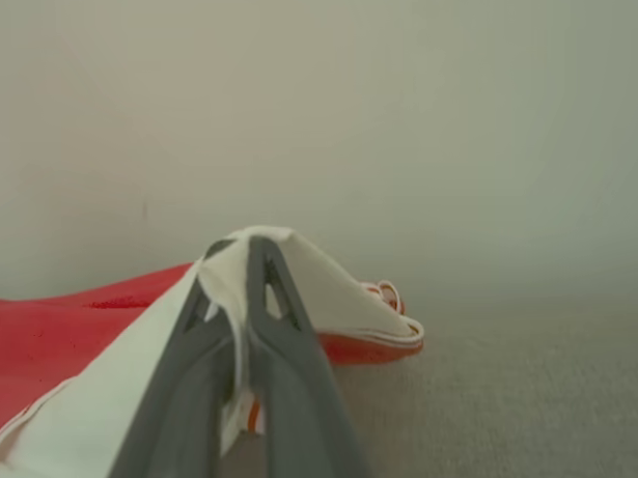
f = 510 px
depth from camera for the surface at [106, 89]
It's 35.7 cm away.
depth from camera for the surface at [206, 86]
It's 35.3 cm away.
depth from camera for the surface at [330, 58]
It's 34.0 cm away.
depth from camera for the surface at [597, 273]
It's 41.2 cm away.
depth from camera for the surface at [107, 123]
It's 37.0 cm away.
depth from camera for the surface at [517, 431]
It's 22.6 cm away.
